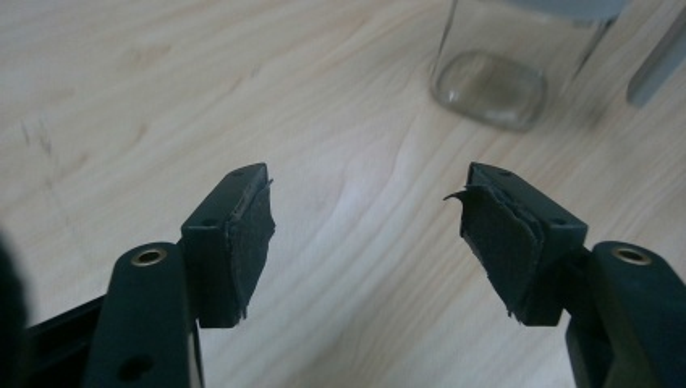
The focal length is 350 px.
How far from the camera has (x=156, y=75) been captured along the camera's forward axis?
0.232 m

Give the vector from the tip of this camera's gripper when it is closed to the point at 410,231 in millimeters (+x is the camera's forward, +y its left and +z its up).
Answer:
(61, -23, -17)

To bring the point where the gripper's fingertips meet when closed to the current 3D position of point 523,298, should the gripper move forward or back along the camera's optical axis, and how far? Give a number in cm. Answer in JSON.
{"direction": "back", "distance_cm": 3.4}

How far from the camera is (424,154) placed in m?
0.200

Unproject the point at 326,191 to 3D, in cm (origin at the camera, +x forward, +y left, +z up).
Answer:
(18.5, 0.9, 0.1)

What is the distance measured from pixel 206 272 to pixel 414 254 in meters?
0.112

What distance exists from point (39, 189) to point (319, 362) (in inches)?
6.63

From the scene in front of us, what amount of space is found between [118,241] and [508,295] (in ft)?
0.552

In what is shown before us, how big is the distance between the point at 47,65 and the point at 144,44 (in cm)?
6.2

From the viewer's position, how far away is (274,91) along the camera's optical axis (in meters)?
0.226

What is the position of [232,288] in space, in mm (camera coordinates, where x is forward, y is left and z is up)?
(76, 24, -20)

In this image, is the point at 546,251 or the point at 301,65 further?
the point at 301,65

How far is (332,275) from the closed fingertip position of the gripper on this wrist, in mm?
61

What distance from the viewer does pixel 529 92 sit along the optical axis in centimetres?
22.9

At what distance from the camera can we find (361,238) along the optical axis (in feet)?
0.559

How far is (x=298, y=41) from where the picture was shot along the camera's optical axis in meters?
0.256

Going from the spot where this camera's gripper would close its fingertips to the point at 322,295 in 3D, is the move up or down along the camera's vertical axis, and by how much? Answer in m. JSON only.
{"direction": "down", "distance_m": 0.043}

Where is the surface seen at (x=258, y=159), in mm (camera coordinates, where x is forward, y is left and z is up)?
(195, 47, 20)

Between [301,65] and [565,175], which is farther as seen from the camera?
[301,65]

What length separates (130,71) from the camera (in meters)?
0.233

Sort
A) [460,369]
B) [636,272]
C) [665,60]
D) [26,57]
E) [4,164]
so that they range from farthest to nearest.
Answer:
[26,57] > [4,164] > [665,60] > [460,369] > [636,272]

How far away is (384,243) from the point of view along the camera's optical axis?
0.169m

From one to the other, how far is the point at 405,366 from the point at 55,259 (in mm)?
163

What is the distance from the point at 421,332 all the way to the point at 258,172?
98mm

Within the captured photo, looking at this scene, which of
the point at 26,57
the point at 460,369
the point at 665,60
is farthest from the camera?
the point at 26,57

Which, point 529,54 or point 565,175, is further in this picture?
point 529,54

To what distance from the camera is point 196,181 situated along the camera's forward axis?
186mm
